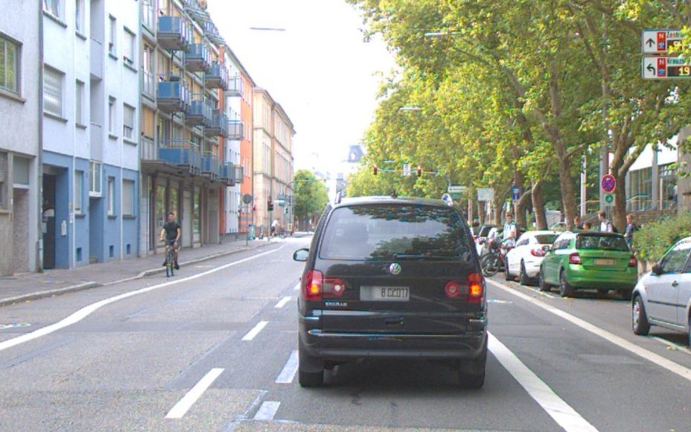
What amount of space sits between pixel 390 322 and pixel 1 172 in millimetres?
23070

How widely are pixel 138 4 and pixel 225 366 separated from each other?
3838 centimetres

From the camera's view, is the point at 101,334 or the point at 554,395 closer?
the point at 554,395

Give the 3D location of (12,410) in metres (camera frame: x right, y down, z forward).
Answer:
(-2.68, 1.49, 9.82)

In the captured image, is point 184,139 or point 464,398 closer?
point 464,398

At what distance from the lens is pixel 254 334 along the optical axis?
16083mm

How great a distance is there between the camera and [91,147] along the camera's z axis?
134 feet

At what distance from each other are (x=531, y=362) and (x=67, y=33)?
27.3m

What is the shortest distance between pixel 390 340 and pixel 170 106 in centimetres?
4614

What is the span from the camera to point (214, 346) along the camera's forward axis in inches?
578

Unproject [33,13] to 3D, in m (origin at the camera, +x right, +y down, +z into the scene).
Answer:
(-8.61, -5.34, 33.78)

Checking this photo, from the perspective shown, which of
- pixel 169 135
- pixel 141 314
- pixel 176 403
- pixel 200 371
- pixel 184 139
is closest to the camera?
pixel 176 403

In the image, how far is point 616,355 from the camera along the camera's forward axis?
14213 millimetres

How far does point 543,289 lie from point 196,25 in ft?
137

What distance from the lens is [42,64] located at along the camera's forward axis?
34.3 meters

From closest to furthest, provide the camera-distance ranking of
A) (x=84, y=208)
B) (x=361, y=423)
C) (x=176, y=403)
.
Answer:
(x=361, y=423) < (x=176, y=403) < (x=84, y=208)

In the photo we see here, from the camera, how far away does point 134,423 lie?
9.07 metres

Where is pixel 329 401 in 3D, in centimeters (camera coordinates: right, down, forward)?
(-13, 150, 1024)

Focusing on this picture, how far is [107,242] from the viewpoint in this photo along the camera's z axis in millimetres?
43152

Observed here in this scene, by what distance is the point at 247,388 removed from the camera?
11.0 m

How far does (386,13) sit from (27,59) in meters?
18.9

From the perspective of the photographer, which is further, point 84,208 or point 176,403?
point 84,208

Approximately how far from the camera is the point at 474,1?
1141 inches
